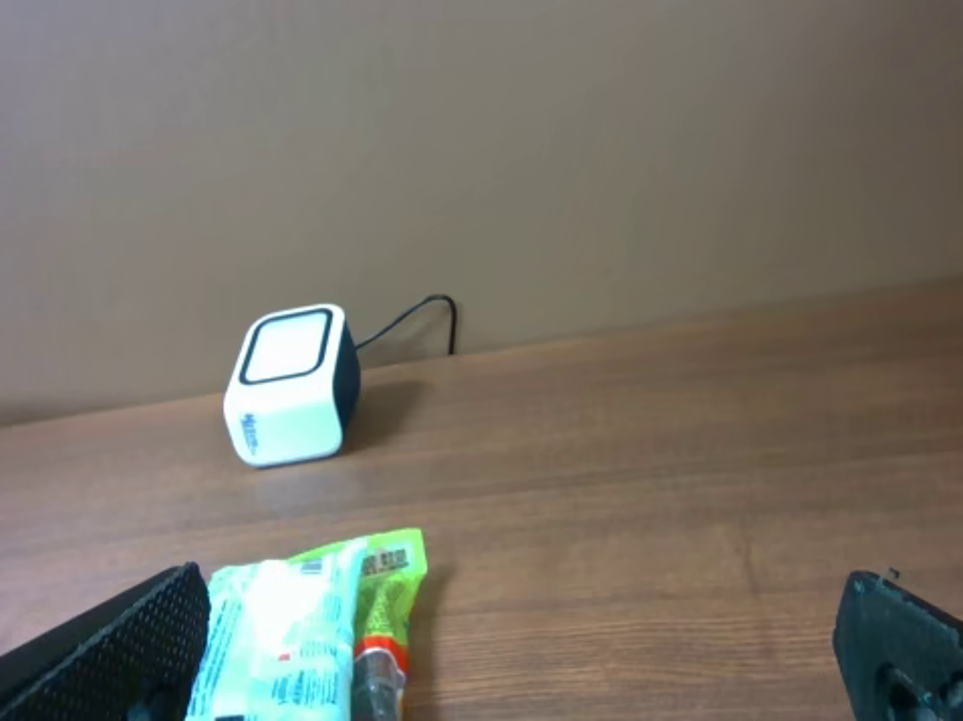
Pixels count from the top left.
Q1. depth from camera for the packet located at <395, 564>
Report lengths in mm.
A1. About 347mm.

Q2. So is the packet located at <395, 564> left of the fingers, or right of them?
A2. Left.

